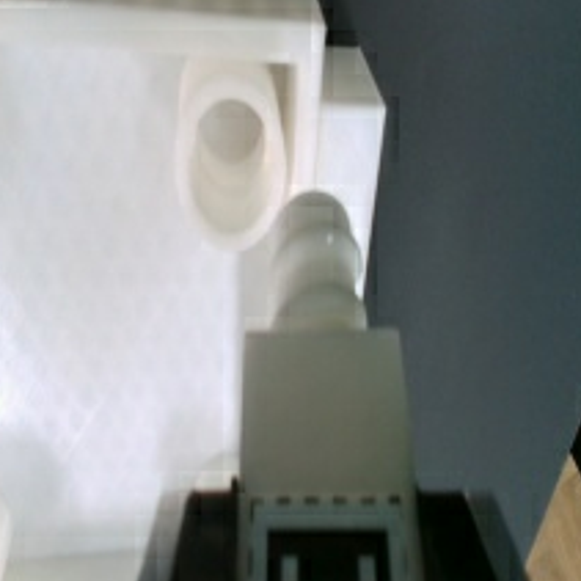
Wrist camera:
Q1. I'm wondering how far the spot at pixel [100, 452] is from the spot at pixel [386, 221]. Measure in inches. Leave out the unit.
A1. 5.3

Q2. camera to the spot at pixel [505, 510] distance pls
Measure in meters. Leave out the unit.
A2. 0.260

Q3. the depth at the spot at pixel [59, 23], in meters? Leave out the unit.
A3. 0.107

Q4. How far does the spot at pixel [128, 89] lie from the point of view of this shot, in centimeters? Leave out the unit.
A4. 14.3

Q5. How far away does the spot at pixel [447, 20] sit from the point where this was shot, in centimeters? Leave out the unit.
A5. 15.5

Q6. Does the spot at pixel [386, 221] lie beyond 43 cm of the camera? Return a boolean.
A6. false

